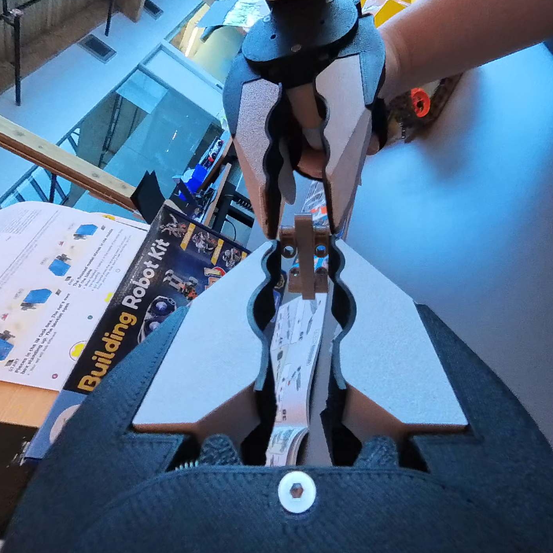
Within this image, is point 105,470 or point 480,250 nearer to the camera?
point 105,470

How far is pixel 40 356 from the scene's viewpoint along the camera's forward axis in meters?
0.448

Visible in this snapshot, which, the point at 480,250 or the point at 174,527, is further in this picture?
the point at 480,250

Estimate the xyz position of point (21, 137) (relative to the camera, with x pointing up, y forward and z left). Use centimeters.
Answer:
(119.7, 291.2, 213.5)

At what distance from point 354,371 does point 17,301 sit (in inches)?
21.54

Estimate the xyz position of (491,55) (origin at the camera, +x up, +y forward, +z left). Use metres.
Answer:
(0.174, 0.229, -0.170)

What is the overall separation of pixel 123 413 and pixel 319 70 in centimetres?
19.7

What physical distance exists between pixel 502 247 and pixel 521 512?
0.776ft

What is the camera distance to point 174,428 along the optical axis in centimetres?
6.6

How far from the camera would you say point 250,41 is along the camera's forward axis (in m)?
0.198

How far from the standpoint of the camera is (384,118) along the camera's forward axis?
18.9cm

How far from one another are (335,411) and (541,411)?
0.171 metres

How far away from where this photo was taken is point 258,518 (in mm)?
48

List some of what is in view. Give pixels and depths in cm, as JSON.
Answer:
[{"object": "dark kit box", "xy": [158, 303], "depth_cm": 41.6}, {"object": "open instruction booklet", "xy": [297, 364], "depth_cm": 39.7}, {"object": "grey table", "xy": [501, 262], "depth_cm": 22.6}]

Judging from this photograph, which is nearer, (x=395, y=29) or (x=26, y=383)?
(x=395, y=29)

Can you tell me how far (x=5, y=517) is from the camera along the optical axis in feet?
4.193

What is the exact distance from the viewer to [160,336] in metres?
0.089

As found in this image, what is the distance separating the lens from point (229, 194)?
2467mm
